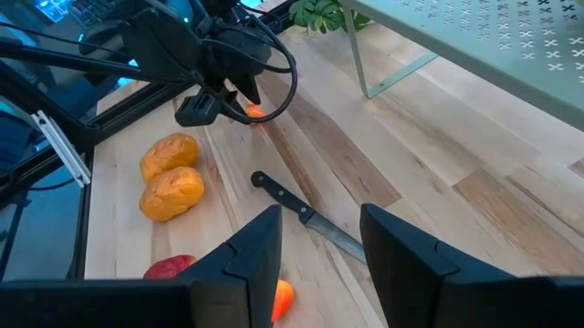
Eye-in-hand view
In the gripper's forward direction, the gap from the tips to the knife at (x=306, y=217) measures 7 in.
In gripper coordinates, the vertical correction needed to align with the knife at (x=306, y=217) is 4 in down.
